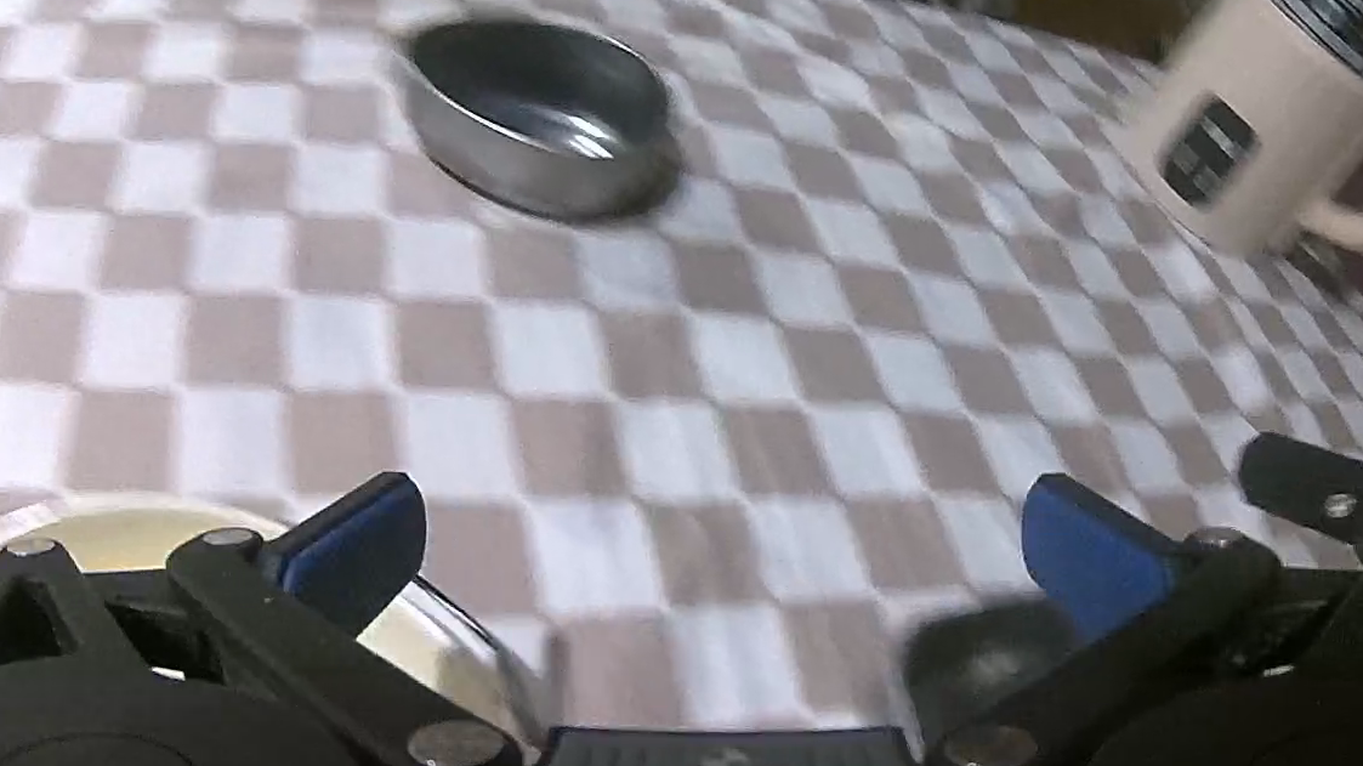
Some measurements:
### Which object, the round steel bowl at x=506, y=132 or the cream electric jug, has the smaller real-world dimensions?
The round steel bowl

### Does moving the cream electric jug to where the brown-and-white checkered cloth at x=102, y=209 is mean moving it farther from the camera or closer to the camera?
Closer

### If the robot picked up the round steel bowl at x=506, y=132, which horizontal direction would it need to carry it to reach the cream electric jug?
Right

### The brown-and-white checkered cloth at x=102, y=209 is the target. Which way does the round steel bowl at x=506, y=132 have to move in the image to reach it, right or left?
Left

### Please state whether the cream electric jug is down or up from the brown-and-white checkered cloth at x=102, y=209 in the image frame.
Up

